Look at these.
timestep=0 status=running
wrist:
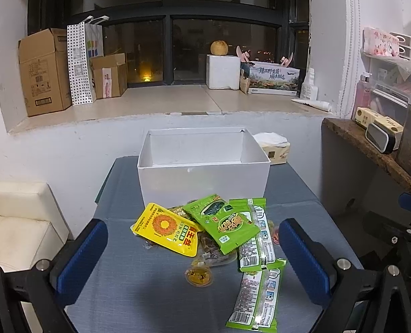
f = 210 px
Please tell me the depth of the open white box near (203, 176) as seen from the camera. 17 inches
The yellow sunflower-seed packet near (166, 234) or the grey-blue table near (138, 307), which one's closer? the grey-blue table
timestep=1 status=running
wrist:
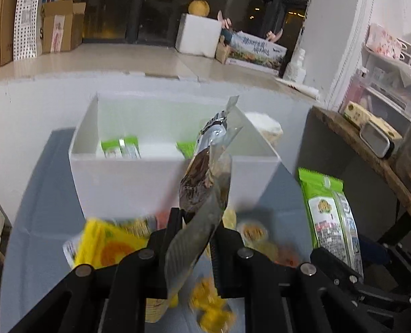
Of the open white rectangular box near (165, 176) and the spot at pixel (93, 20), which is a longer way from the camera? the spot at pixel (93, 20)
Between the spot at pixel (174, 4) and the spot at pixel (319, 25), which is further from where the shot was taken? the spot at pixel (174, 4)
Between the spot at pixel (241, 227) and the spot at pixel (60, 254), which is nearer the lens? the spot at pixel (60, 254)
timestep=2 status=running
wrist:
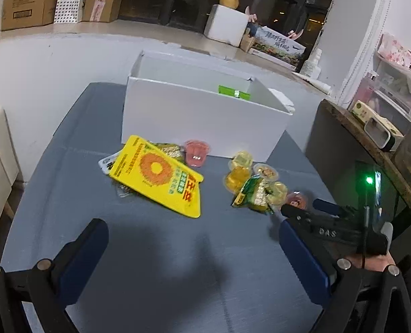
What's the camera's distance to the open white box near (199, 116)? 12 inches
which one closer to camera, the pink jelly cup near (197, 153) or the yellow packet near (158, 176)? the yellow packet
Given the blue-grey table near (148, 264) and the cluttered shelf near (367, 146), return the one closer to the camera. the blue-grey table
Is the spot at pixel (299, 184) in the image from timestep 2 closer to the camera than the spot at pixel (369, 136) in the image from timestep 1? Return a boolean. true
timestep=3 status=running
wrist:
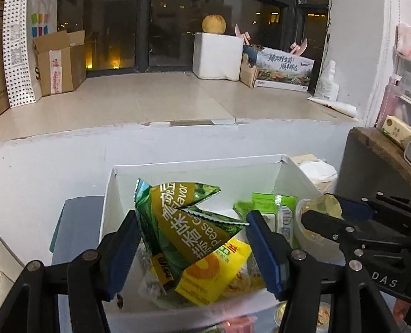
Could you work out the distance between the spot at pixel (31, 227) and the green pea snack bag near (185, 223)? 24 inches
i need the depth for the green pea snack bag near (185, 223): 4 inches
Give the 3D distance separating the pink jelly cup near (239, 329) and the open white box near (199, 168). 9 inches
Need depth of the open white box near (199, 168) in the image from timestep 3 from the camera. 12 inches
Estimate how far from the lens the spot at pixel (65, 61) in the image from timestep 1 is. 18 inches
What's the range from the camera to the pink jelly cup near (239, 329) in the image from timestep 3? 8 inches
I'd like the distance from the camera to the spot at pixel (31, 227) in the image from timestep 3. 16 inches
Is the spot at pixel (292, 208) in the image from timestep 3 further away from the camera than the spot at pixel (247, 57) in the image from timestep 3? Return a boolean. false
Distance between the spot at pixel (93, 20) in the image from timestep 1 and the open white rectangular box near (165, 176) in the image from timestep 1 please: 38 inches
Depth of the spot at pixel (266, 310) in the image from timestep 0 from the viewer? 10 inches
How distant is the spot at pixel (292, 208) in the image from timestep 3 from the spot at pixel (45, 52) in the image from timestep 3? 31 inches
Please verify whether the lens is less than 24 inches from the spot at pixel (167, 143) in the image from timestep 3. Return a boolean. true
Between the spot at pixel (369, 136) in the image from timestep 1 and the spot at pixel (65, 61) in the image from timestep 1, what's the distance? 39 inches
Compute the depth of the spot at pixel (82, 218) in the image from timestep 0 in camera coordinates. 34 inches
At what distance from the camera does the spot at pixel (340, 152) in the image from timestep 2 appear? 41 inches
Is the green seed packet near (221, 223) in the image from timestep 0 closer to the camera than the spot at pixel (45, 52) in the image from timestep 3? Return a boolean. true
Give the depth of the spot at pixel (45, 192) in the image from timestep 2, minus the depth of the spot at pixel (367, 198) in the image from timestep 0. -37 inches
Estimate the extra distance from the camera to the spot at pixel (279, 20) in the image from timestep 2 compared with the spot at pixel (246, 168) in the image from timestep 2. 25 inches
